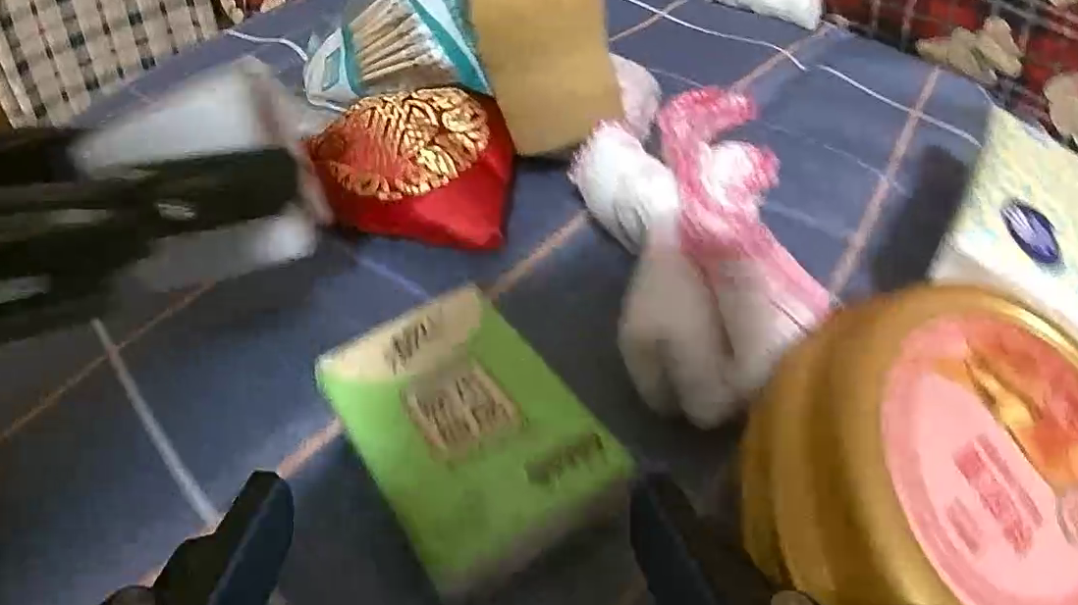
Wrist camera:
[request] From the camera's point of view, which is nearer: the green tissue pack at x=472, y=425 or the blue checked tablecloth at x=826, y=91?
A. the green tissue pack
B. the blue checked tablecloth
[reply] A.
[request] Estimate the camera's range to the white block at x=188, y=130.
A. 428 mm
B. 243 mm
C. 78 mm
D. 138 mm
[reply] D.
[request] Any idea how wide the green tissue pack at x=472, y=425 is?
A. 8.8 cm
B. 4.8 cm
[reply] B.
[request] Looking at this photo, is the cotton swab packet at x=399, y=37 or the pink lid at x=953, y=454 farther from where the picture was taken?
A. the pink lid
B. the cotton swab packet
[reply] B.
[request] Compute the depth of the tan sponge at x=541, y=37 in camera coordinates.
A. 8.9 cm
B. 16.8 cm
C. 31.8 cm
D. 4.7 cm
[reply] B.
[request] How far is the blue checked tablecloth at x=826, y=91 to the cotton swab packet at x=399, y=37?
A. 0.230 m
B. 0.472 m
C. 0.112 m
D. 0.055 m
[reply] A.
